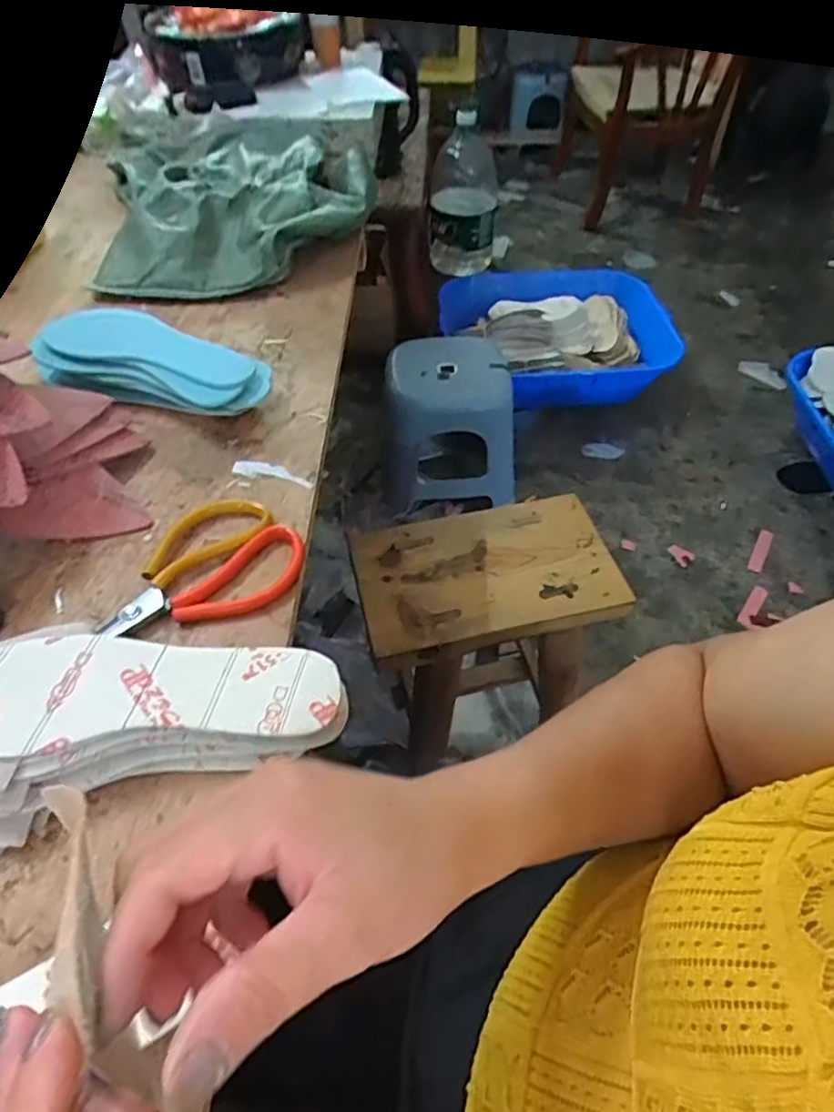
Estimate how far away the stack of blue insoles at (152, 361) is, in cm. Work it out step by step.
Opposite edges: (37, 332), (269, 394)
Real size ≈ 22.3 cm
Size in the image = √((269 - 37)² + (394 - 332)²) = 240 px
Focal length ≈ 630 px
Distance = focal length × real size / size in the image = 630 × 22.3 / 240 = 58.5 cm
